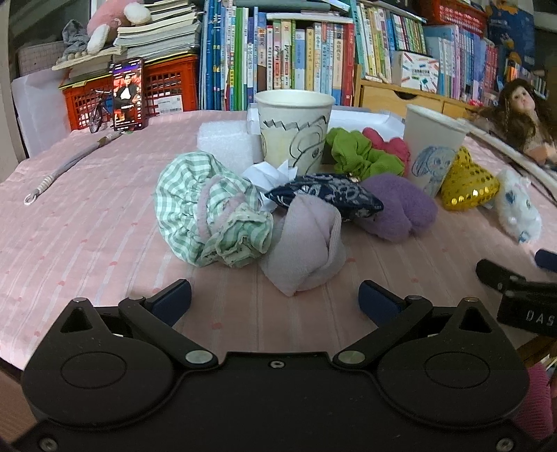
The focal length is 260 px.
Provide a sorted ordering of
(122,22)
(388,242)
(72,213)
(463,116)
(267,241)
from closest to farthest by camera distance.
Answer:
(267,241)
(388,242)
(72,213)
(122,22)
(463,116)

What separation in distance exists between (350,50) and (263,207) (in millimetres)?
535

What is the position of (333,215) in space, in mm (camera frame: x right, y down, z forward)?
(32, -2, 145)

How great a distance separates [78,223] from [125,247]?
8.0 cm

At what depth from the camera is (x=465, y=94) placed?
1.713 ft

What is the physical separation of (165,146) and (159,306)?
0.314 m

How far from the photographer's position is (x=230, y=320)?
137mm

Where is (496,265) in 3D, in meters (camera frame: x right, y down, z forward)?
(0.170, 0.036, 0.144)

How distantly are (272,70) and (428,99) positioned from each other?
15.70 inches

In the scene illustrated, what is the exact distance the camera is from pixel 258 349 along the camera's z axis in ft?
0.404

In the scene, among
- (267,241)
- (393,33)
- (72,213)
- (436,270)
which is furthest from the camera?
(393,33)

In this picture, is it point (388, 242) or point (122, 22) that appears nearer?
point (388, 242)

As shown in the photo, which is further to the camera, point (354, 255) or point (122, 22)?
point (122, 22)

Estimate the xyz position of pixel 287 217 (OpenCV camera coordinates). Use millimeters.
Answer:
(6, -1, 140)

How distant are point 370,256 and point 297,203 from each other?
0.078 metres

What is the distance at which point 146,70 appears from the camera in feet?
1.470

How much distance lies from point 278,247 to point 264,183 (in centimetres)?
7.8

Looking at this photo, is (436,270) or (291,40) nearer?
(436,270)

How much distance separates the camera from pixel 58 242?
0.178 meters

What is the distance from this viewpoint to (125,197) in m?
0.240

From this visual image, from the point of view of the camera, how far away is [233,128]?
0.220 m

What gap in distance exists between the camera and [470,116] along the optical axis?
1.701ft

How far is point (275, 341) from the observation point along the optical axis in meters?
0.127
